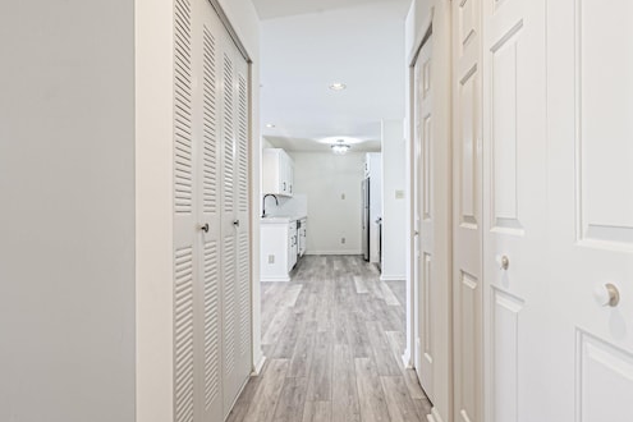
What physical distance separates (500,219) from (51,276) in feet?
4.11

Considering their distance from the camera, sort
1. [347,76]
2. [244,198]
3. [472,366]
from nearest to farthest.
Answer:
1. [472,366]
2. [244,198]
3. [347,76]

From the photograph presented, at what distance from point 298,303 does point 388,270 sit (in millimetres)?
2000

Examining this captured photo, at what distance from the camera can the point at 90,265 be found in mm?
1135

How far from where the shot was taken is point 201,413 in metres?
1.74

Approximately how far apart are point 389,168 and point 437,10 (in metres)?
4.42

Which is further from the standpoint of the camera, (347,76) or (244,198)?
(347,76)

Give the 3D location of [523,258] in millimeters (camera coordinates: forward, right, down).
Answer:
(1100, 556, 128)

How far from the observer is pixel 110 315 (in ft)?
3.73

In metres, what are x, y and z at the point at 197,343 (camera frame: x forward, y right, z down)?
(1.70, -0.46, 0.51)

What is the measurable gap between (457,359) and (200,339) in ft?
3.44

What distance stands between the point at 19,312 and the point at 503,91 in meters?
1.45

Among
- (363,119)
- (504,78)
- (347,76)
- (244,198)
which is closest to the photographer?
(504,78)

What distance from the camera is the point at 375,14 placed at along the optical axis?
9.30ft

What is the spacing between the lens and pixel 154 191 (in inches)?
49.7

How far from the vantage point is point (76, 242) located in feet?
3.74

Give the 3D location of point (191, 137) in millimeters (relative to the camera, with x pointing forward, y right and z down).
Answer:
(1634, -468, -278)

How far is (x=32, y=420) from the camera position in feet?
3.79

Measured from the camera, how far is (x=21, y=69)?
3.73ft

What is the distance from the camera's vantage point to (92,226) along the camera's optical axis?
44.6 inches

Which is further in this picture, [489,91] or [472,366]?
[472,366]

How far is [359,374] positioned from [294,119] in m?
4.27

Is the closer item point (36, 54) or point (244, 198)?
point (36, 54)
